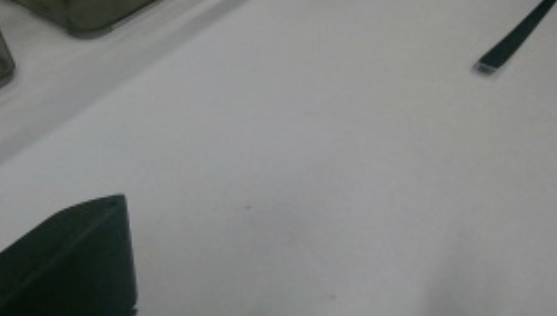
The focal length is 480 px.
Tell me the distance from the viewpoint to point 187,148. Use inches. Roughly 6.6 inches from the viewpoint.
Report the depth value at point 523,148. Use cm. About 17.8 centimetres.
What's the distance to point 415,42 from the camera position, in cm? That's 22.2 centimetres.
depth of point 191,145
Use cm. Around 16.9 centimetres.
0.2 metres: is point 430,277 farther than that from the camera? no
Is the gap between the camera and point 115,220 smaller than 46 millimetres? no
